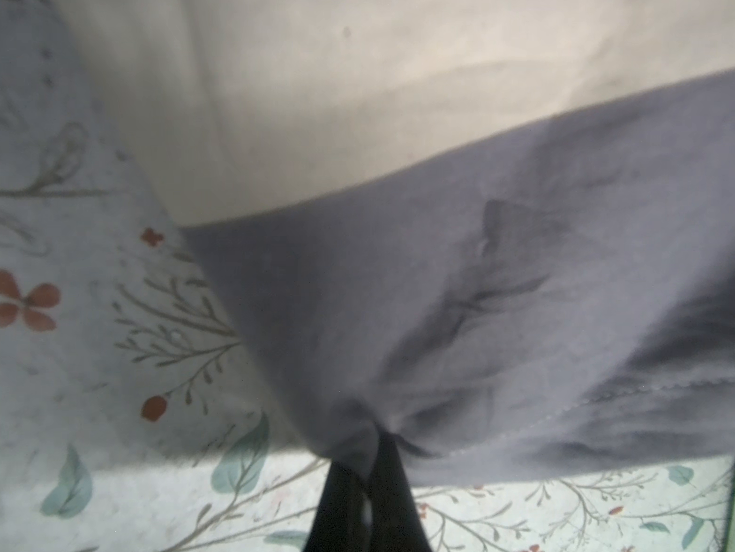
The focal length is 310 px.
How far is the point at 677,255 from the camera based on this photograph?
0.216 feet

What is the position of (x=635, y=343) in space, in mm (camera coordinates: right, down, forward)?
(64, 15, 76)

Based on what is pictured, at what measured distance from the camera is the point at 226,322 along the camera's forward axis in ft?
0.253

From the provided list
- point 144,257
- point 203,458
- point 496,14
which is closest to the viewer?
point 496,14

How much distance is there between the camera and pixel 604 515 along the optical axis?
15.5cm

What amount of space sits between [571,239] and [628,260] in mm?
14

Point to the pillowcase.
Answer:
(495,313)

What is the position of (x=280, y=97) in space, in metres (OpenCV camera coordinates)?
(-0.015, -0.028, 0.053)

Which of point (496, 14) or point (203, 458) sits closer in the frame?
point (496, 14)

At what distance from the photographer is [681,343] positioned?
0.078 meters

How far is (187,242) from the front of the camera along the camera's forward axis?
6.8 cm

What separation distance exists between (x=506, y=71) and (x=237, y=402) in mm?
92

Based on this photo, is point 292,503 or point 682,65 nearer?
point 682,65

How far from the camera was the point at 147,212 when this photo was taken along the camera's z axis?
6.5 centimetres

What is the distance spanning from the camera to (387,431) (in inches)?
3.39

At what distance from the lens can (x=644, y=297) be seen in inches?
2.74

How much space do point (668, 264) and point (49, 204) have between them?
0.411 ft

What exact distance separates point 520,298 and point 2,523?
0.146 metres
